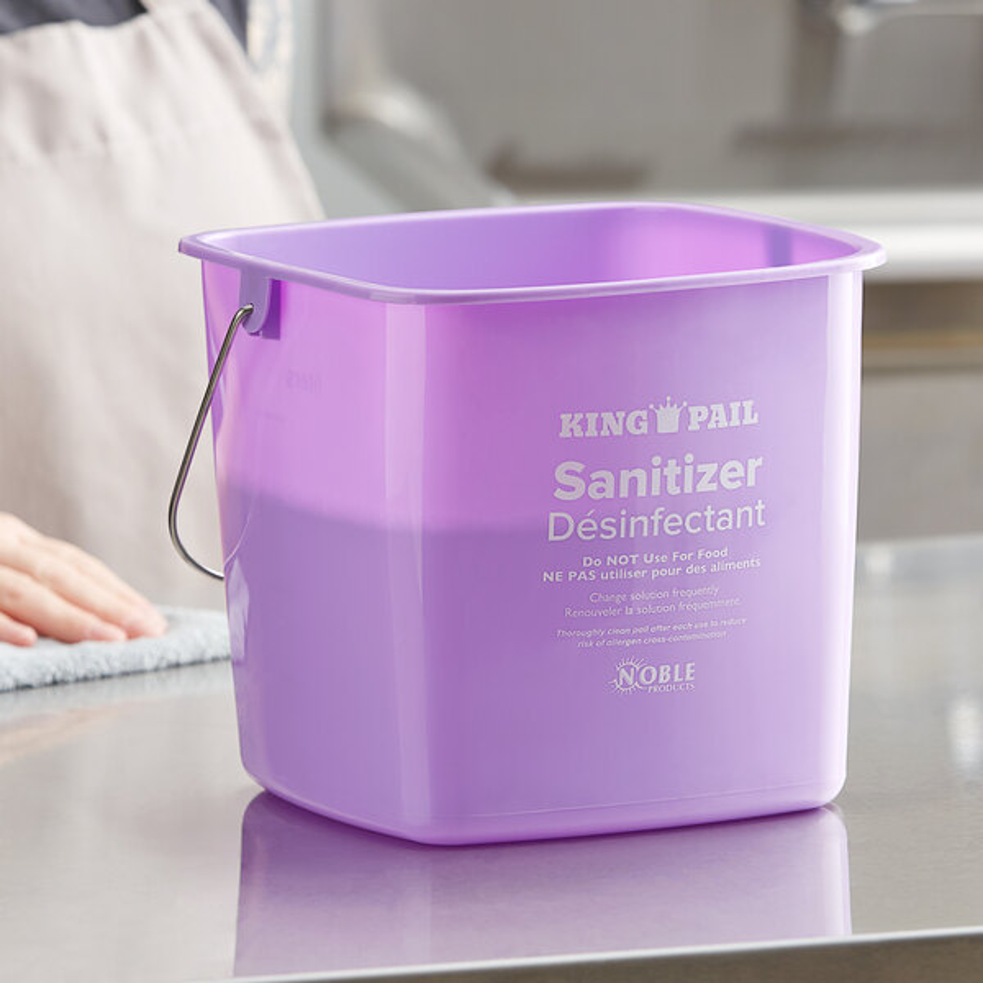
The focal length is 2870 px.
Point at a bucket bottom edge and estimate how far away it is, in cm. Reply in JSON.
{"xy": [582, 815], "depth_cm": 101.8}
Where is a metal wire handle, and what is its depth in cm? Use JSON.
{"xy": [194, 444], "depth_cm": 108.8}
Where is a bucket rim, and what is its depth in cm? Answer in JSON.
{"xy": [528, 294], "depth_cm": 96.6}
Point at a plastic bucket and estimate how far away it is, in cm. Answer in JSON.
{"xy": [536, 513], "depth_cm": 98.3}
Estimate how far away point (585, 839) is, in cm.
103.0
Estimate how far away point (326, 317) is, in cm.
99.6
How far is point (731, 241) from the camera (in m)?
1.147
